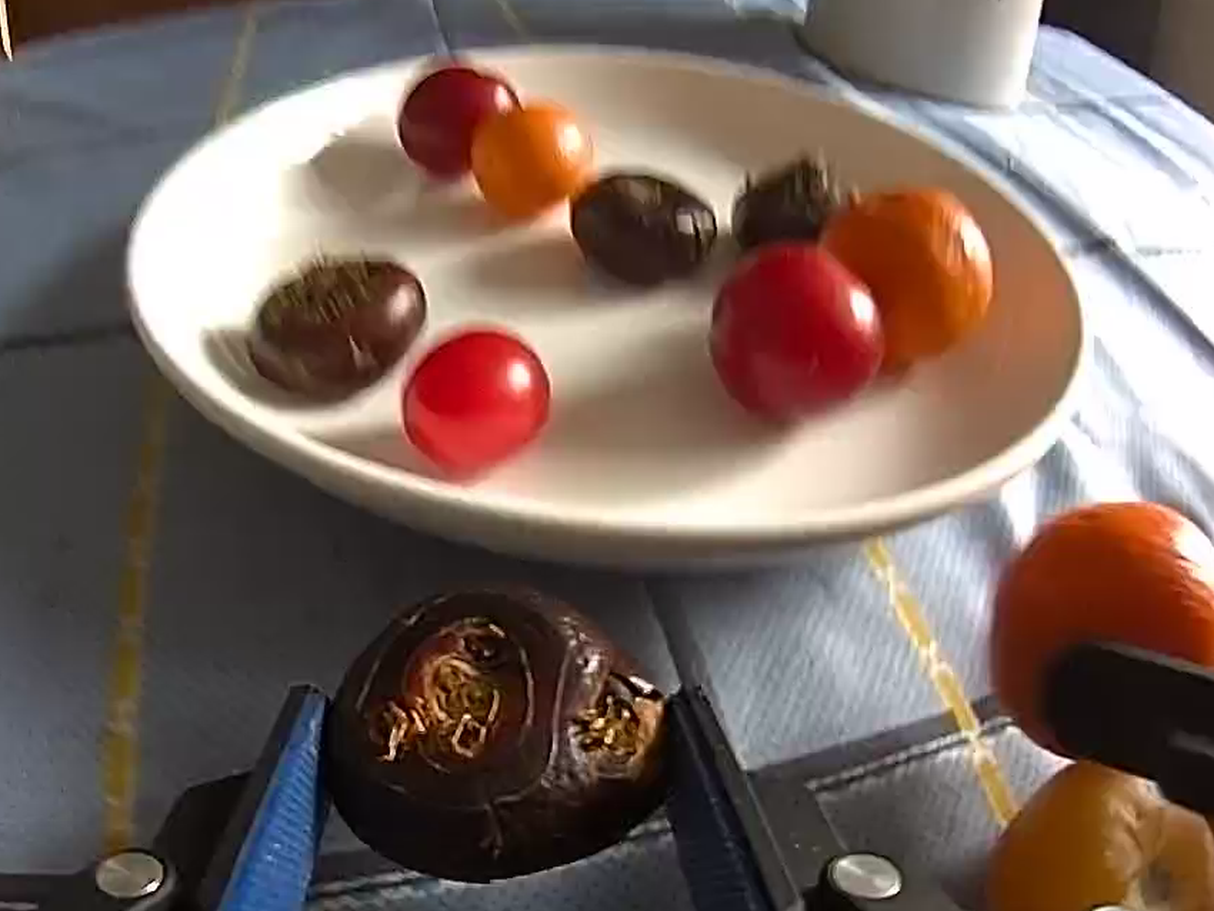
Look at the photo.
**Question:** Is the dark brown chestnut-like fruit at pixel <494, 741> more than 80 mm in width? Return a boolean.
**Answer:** False

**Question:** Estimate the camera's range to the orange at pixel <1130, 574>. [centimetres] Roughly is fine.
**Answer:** The orange at pixel <1130, 574> sits about 11 cm away.

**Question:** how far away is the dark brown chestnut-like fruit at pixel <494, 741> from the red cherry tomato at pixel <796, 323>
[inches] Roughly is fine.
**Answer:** Straight line: 4 in.

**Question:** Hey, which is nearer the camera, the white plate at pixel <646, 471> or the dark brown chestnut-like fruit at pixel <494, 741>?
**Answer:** The dark brown chestnut-like fruit is in front.

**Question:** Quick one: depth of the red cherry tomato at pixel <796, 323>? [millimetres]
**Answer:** That's 172 mm.

